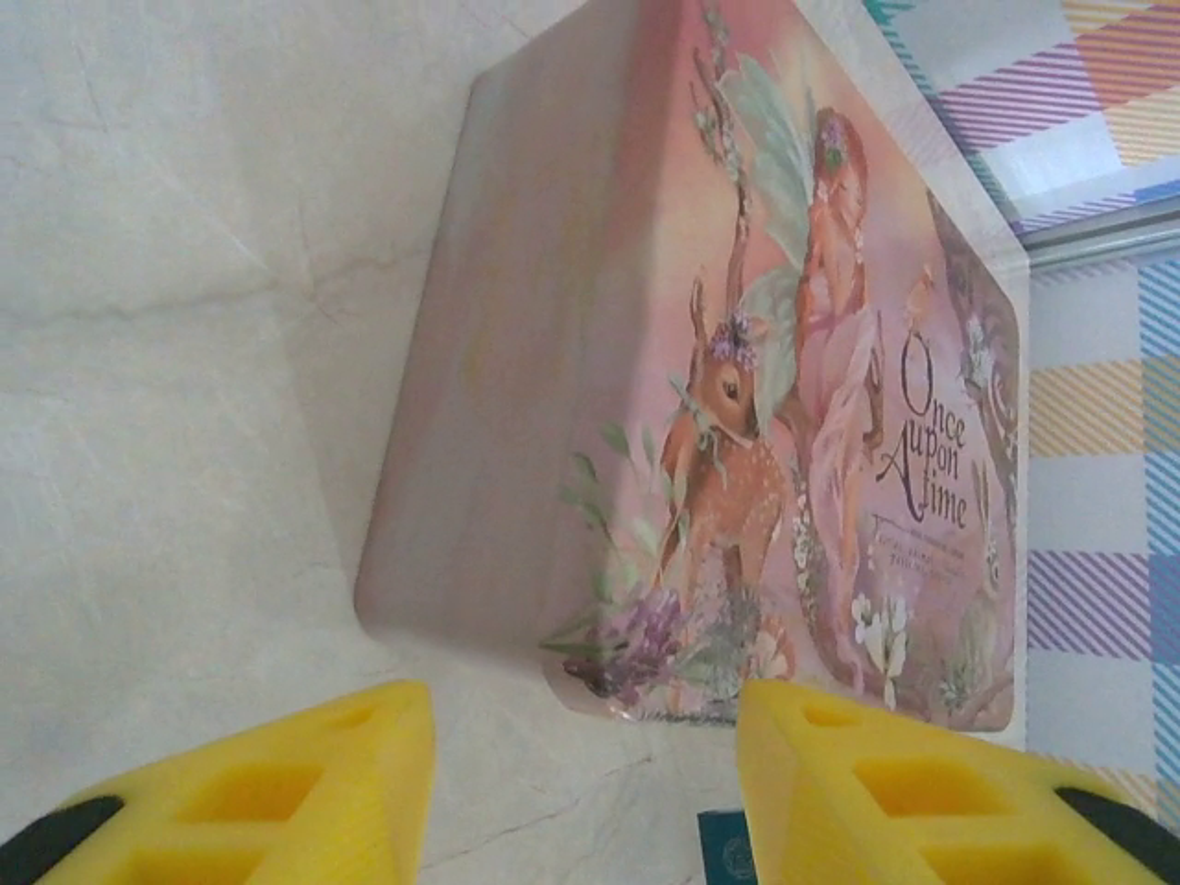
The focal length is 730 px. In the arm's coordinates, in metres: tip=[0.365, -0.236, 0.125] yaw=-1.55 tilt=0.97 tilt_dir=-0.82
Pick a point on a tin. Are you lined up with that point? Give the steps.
Tin: pixel (609, 369)
Going straight down, the gripper lands at: (247, 644)
Error right in the image ≈ 0.029 m
Error up in the image ≈ 0.053 m
Image right, in the arm's axes = (cos(yaw), sin(yaw)) = (cos(-1.55), sin(-1.55)) = (0.021, -1.000)
Image up, in the arm's axes = (-sin(yaw), cos(yaw)) = (1.000, 0.021)
Move = error right × image right + error up × image up = 0.029 × (0.021, -1.000) + 0.053 × (1.000, 0.021) = (0.054, -0.028) m
Goal = tip + move = (0.365, -0.236) + (0.054, -0.028) = (0.419, -0.264) m
Distance to move = √(0.054² + (-0.028)²) = 0.061 m
Lined up (within 0.02 m)? 0.061 ≥ 0.02, so no
